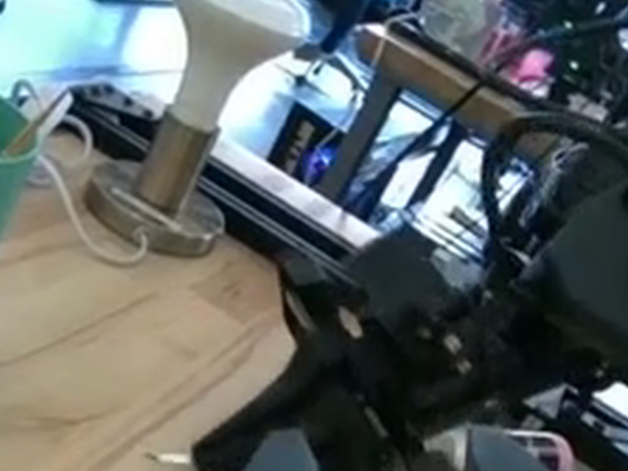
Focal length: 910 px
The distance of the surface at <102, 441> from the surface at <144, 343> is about 3.8 inches.
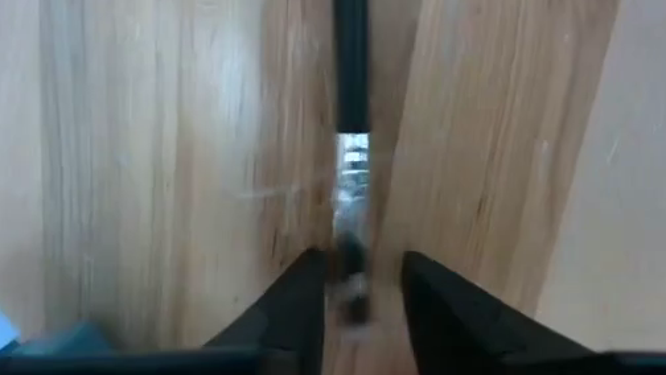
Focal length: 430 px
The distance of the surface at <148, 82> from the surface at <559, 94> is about 3.3 inches.
